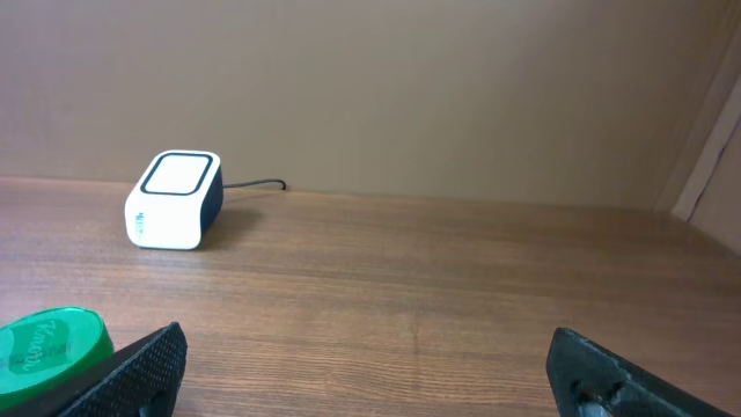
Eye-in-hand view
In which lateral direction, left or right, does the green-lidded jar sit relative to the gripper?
left
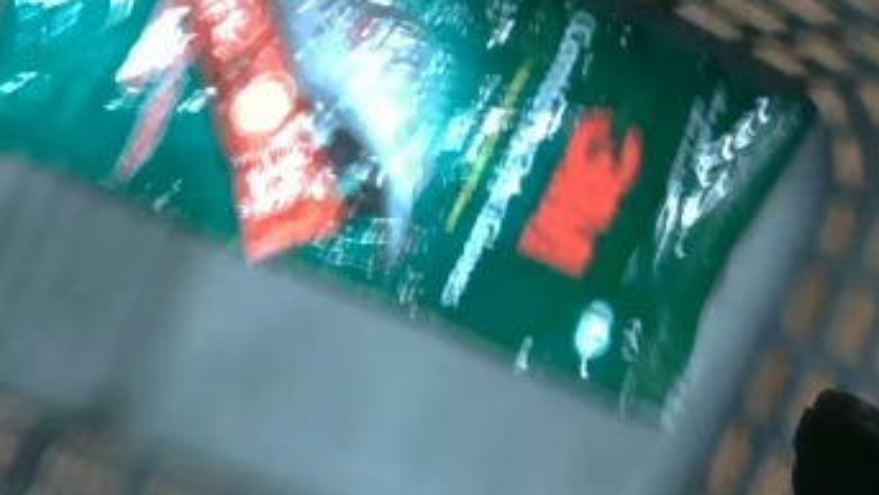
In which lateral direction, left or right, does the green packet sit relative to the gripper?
right
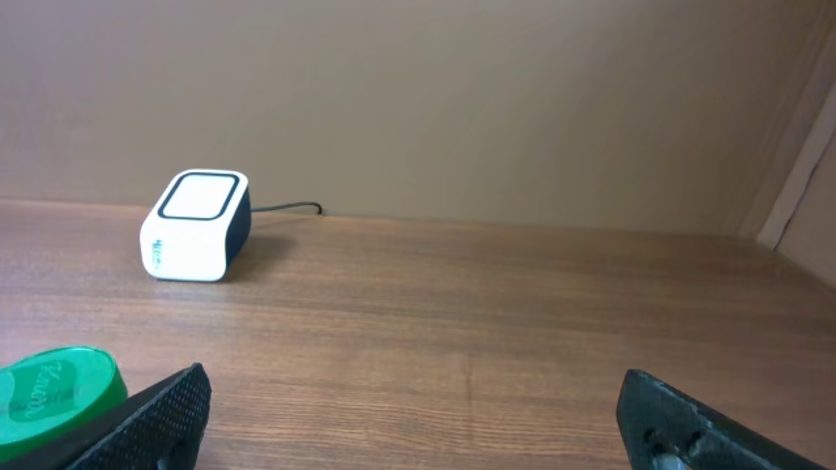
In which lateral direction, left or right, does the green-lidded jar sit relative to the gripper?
left
